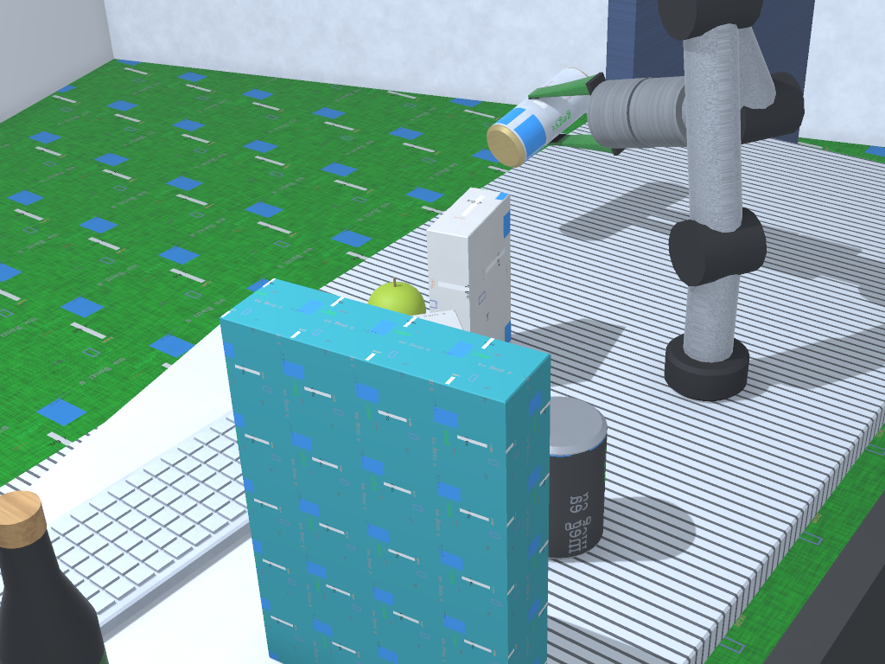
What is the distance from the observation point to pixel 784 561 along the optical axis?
2206 millimetres

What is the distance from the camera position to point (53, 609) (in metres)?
0.73

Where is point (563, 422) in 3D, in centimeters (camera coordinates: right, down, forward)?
(9.2, 6.9, 96.4)

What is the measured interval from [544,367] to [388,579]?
18.6 centimetres

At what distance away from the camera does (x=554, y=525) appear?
97.3 centimetres

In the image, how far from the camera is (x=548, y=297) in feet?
4.41

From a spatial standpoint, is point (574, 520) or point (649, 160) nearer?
point (574, 520)

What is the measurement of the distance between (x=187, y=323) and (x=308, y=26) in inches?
63.21

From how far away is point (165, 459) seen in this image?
1.09m

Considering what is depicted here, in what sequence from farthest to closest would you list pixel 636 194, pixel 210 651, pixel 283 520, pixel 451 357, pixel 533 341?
pixel 636 194 > pixel 533 341 > pixel 210 651 > pixel 283 520 > pixel 451 357

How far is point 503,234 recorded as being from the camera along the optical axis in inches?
46.26

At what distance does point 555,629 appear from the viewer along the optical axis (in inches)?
36.64

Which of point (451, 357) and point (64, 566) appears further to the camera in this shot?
point (64, 566)

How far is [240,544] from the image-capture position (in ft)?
3.36

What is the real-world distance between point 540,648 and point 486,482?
17.1cm

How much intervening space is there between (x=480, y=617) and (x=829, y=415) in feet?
1.66

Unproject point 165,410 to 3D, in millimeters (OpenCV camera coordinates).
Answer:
(-260, 73, 1189)
